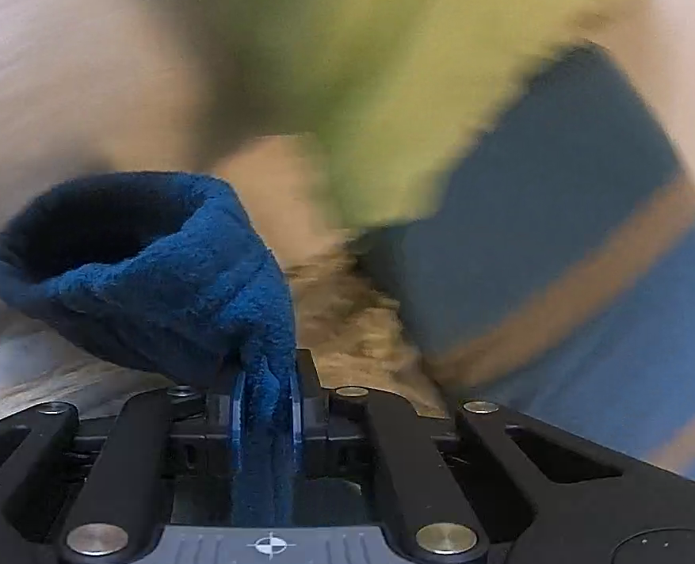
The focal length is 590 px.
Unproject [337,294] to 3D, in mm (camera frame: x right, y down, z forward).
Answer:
(-9, 11, 535)

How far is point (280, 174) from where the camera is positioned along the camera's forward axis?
36.9 cm

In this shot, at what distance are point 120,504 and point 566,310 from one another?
53.3 centimetres

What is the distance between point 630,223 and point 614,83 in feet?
0.49

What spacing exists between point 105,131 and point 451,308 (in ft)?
1.31

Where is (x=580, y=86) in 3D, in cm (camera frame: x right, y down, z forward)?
(24.2, -19.1, 55.1)

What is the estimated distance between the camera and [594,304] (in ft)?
1.79

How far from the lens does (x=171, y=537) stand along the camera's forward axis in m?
0.07

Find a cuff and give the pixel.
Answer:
(147, 271)

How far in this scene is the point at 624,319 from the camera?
546 mm

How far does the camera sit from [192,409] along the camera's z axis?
0.11 meters

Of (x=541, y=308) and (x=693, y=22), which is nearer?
(x=541, y=308)

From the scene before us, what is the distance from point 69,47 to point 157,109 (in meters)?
0.05

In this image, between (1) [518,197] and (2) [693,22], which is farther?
(2) [693,22]

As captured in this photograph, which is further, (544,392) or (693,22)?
(693,22)

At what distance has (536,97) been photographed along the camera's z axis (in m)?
0.55

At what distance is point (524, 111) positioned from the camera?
1.786ft

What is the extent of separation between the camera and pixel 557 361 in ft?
1.82
